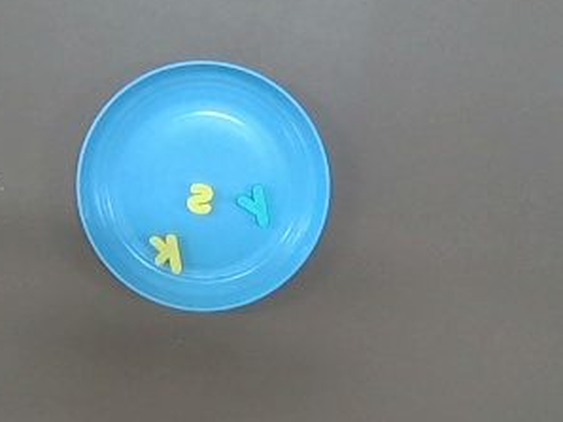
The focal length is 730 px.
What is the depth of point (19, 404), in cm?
63.0
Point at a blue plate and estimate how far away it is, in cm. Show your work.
Pixel: (204, 165)
Edge pixels: (78, 185), (329, 185)
Span in the image = 329 - 78 = 251 px
Physical span ≈ 19.7 cm
Distance from the camera = focal length * physical span / span in the image = 730 * 19.7 / 251 = 57.3 cm
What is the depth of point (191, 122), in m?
0.582
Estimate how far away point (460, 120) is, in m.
0.590
